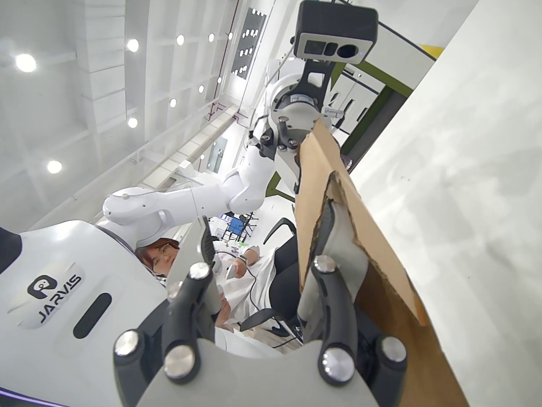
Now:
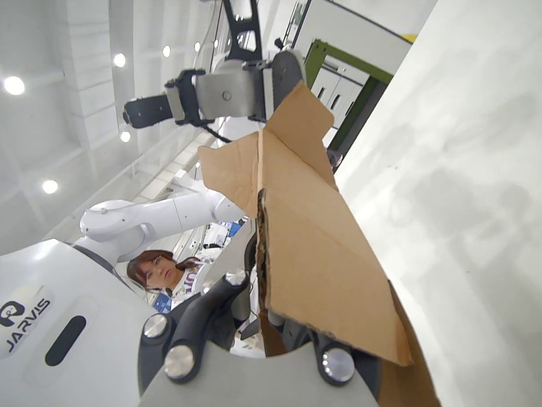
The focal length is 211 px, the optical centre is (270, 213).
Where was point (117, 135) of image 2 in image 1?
[125, 120]
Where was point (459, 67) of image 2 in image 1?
[476, 93]
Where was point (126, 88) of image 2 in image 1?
[137, 74]
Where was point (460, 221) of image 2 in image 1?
[466, 232]
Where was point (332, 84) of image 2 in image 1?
[346, 88]
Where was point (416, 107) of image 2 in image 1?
[433, 124]
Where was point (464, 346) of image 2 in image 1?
[462, 339]
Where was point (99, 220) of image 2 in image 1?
[121, 205]
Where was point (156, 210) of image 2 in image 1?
[174, 198]
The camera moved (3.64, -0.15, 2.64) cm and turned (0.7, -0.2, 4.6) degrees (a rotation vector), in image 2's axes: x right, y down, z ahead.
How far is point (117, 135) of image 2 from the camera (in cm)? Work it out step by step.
Match in image 1: (125, 120)
Lens distortion: too large to triangulate
Estimated depth ≈ 434.9 cm
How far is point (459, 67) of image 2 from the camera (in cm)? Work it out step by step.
Match in image 1: (476, 93)
Lens distortion: too large to triangulate
Estimated depth ≈ 25.4 cm
